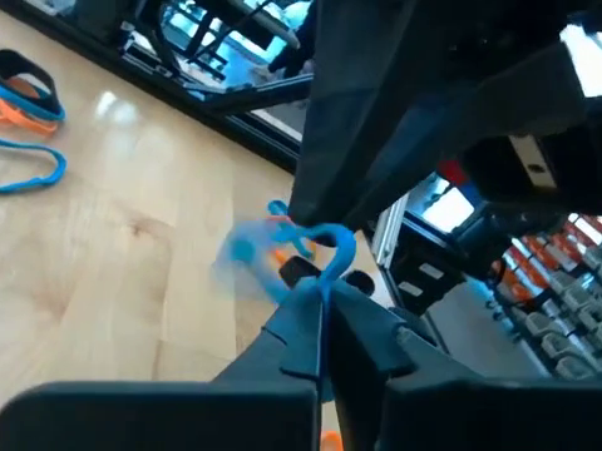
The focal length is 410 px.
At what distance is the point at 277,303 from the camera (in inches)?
11.57

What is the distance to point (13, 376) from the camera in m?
0.152

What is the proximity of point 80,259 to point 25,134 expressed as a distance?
108mm

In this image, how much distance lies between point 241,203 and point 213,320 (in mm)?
150

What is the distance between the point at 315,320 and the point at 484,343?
3.039 meters

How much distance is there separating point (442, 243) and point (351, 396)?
582 millimetres

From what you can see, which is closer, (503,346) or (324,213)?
(324,213)

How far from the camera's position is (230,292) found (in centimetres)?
27.0

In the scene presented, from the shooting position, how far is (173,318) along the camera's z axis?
223 mm

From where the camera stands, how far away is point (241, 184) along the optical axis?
39.8 centimetres

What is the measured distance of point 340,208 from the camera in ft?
0.328

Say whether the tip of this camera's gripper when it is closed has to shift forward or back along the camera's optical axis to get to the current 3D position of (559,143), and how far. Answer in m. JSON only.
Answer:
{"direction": "forward", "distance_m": 0.035}

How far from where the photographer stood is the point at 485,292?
3500 mm

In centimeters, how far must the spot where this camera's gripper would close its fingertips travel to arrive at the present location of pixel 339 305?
2.4

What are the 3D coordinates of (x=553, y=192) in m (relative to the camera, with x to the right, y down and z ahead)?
(0.097, -0.013, 0.161)

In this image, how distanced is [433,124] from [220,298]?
0.626 ft

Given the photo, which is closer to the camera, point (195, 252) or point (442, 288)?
point (195, 252)

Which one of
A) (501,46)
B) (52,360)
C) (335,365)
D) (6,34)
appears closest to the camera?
(335,365)

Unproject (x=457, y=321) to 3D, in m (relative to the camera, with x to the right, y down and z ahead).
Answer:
(1.032, 0.638, 2.742)

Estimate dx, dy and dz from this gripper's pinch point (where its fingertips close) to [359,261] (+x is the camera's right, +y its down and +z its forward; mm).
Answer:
(57, 18, 329)

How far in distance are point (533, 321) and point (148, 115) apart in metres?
3.409

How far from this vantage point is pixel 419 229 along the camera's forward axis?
0.602 meters

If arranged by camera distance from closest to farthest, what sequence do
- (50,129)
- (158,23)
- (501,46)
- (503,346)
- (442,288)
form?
(501,46), (50,129), (158,23), (442,288), (503,346)

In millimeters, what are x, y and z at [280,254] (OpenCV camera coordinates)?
(-18, 25, 344)

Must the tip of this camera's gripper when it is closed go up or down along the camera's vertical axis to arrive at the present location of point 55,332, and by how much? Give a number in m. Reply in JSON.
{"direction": "down", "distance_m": 0.028}

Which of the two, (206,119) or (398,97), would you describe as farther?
(206,119)

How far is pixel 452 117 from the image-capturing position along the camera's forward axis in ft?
0.349
